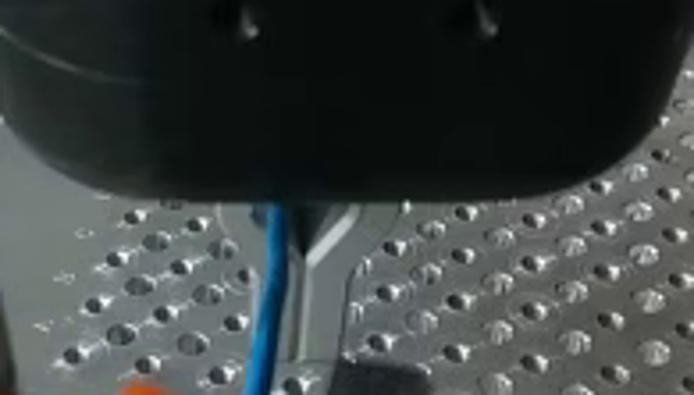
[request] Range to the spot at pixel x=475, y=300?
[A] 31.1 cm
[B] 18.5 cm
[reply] A
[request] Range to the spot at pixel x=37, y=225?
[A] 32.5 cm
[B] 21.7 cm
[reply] A
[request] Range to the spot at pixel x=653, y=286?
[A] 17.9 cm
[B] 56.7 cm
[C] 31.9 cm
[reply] C
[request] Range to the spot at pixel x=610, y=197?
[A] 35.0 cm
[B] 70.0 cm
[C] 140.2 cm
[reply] A
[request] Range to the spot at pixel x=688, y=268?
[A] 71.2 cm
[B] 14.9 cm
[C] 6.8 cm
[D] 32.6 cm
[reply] D
